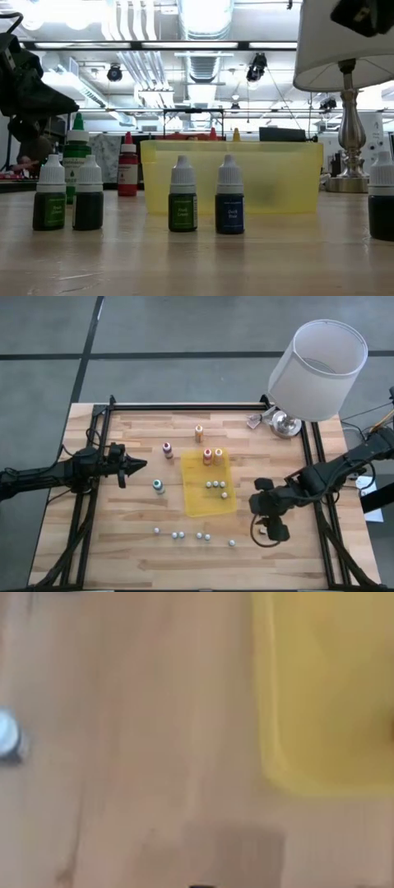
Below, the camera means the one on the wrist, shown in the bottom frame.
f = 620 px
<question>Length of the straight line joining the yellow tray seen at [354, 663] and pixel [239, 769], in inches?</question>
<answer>Looks like 2.7 in.</answer>
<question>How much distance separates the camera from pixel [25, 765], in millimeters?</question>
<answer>Its depth is about 279 mm.</answer>
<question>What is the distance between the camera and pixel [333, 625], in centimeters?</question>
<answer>It's roughly 30.4 cm from the lens.</answer>
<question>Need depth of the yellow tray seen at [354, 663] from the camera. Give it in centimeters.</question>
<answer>Its depth is about 30.0 cm.</answer>
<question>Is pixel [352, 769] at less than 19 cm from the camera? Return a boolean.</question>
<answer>False</answer>
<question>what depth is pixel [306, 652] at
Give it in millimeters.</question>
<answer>300 mm, roughly.</answer>
